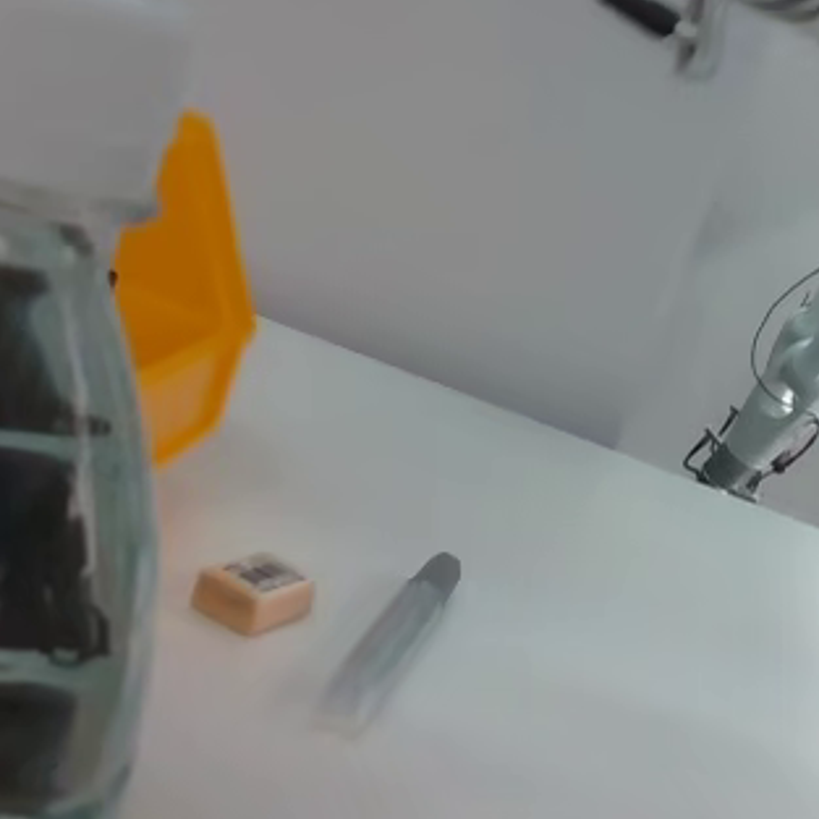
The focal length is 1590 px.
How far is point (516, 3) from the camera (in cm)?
79.0
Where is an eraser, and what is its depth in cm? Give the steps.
Position in the image: (257, 592)
Edge pixels: (199, 611), (309, 578)
Apparent size = √((309 − 199)² + (611 − 578)²) = 115 px
Actual size ≈ 3.4 cm
Distance = focal length × actual size ÷ apparent size = 1590 × 3.4 ÷ 115 = 47.0 cm
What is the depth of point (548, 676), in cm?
49.2
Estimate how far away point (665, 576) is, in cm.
61.9
